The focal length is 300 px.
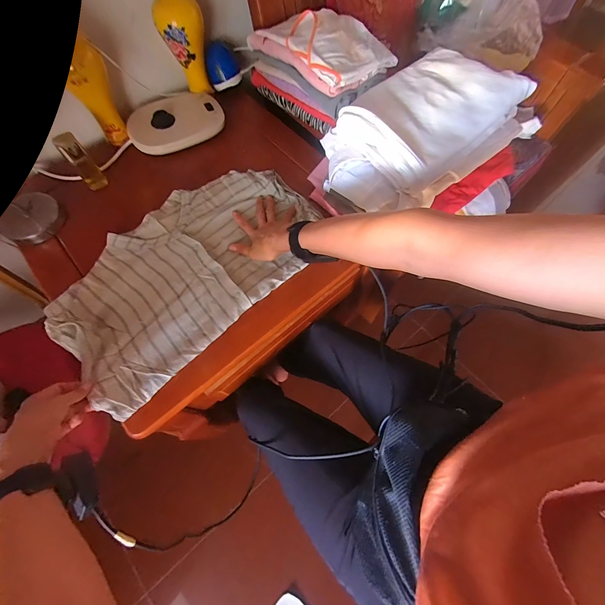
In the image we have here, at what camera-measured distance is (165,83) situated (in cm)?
73.2

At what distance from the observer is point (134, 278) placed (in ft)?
1.84

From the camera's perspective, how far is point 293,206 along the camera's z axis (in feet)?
2.03

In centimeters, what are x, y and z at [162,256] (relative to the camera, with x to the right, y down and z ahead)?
(-27.3, -9.0, 58.0)

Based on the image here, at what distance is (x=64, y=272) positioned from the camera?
1.887 ft

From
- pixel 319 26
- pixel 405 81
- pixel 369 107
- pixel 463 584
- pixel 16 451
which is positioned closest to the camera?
pixel 463 584

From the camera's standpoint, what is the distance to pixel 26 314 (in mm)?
937

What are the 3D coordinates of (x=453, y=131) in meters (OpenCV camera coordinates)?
(0.229, -0.259, 0.451)

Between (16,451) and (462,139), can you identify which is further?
(462,139)

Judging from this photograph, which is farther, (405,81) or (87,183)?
(87,183)

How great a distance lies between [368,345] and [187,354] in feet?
1.14

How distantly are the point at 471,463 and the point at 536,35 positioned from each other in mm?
1055

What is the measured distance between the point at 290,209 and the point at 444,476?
1.687 feet

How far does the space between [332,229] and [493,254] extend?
0.20 metres

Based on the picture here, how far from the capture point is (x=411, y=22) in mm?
804

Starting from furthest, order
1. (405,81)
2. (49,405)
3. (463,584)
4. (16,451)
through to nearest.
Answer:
1. (405,81)
2. (49,405)
3. (16,451)
4. (463,584)

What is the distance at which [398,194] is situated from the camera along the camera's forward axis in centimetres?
49.5

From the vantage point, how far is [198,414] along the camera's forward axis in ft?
2.02

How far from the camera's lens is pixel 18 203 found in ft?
1.89

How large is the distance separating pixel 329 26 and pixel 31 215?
69.6 centimetres

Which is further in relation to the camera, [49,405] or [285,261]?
[285,261]

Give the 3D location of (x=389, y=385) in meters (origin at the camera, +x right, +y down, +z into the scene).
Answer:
(0.160, 0.152, 0.547)

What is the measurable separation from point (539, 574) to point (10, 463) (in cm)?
48.1
